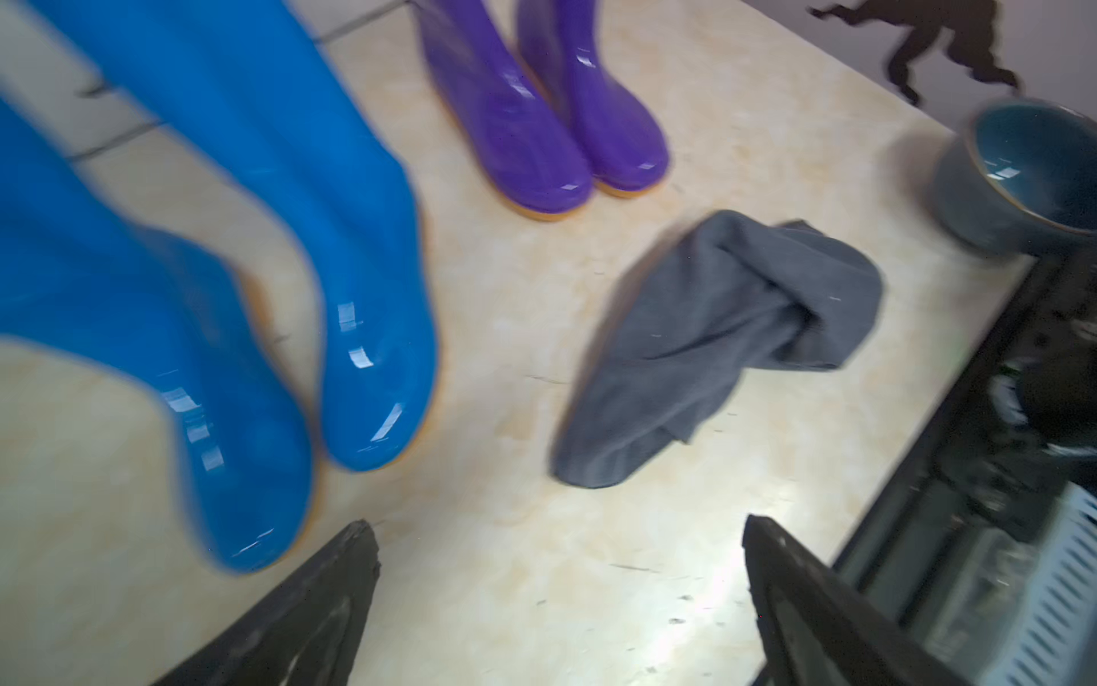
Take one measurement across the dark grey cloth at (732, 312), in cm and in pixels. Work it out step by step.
Physical span ≈ 24.4 cm
Opposite edges: (579, 394), (853, 249)
Apparent span = √((853 − 579)² + (394 − 249)²) = 310 px
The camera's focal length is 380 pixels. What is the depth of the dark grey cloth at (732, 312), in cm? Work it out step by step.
Distance from the camera = focal length × physical span ÷ apparent span = 380 × 24.4 ÷ 310 = 29.9 cm
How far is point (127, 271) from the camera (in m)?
0.22
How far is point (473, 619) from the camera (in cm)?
25.3
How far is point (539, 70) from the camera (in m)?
0.38
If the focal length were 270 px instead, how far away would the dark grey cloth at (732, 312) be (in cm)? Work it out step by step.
Distance from the camera = focal length × physical span ÷ apparent span = 270 × 24.4 ÷ 310 = 21.3 cm
